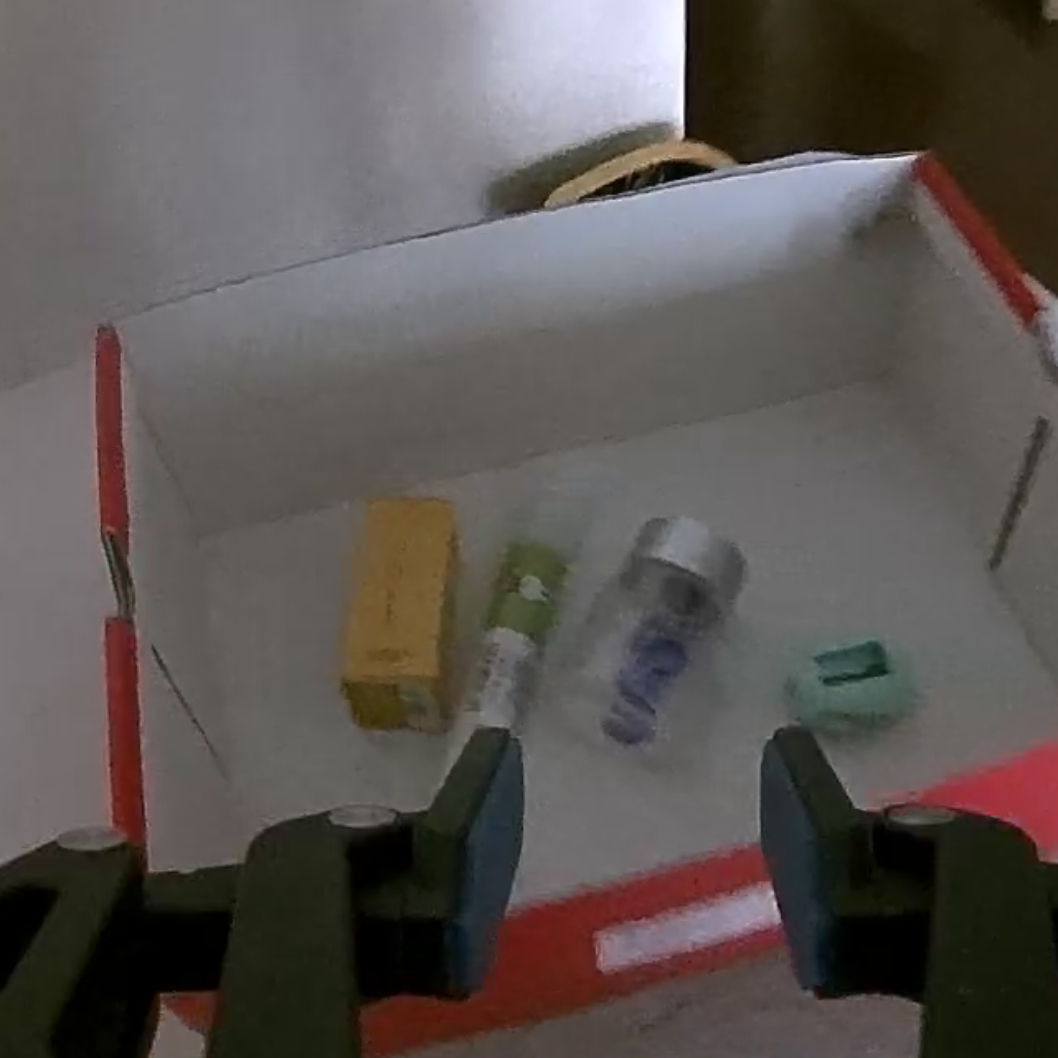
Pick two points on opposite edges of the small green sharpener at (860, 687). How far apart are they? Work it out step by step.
Actual size ≈ 3.7 cm
Edge pixels: (791, 706), (911, 675)
Apparent size = √((911 - 791)² + (706 - 675)²) = 124 px
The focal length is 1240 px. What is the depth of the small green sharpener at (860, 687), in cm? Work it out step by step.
Distance = focal length × actual size / apparent size = 1240 × 3.7 / 124 = 37.0 cm
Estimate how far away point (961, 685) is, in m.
0.375
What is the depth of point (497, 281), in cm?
38.0
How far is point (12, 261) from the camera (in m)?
1.070
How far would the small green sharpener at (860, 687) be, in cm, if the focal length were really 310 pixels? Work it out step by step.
Distance = focal length × actual size / apparent size = 310 × 3.7 / 124 = 9.2 cm
